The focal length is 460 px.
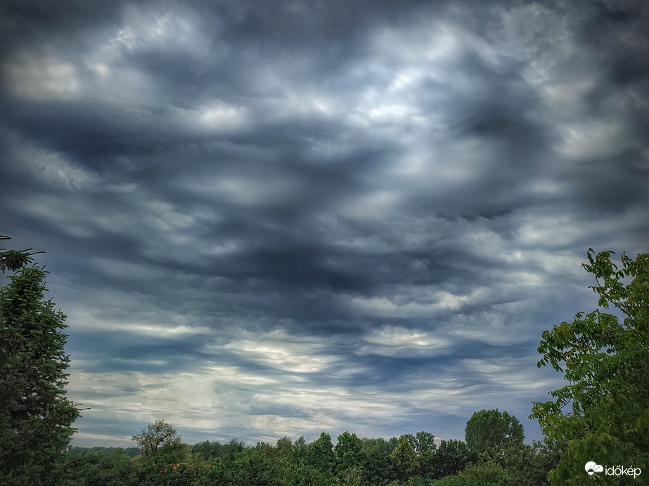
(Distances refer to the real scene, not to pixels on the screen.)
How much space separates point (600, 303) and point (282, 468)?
62343mm

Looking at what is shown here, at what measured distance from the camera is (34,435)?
21.7 metres

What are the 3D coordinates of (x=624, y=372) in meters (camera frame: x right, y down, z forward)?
(8.99, 3.89, 13.66)

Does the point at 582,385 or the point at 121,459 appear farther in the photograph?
the point at 121,459

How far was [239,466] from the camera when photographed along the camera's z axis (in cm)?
6194

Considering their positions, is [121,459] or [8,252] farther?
[121,459]

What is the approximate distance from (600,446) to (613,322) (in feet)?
15.1

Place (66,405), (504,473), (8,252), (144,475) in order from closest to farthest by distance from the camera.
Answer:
(8,252), (66,405), (504,473), (144,475)

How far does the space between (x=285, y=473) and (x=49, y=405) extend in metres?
38.4

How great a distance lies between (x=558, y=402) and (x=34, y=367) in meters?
24.2

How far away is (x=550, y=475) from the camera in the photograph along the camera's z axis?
14.6 meters

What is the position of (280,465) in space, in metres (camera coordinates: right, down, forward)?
(-6.75, 34.59, 70.69)

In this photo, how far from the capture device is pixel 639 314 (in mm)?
14203

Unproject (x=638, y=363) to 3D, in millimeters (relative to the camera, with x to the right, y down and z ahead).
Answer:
(9208, 3533, 13367)

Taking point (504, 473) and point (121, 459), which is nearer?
point (504, 473)

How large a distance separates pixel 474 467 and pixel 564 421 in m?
55.5

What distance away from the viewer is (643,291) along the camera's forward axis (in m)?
14.6

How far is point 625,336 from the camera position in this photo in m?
14.0

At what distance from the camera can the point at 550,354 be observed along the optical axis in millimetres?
16250

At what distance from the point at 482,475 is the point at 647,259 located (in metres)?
51.9

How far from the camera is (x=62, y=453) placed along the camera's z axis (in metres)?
29.3

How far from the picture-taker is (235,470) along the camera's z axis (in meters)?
61.6

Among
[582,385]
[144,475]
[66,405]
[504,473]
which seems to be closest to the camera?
[582,385]
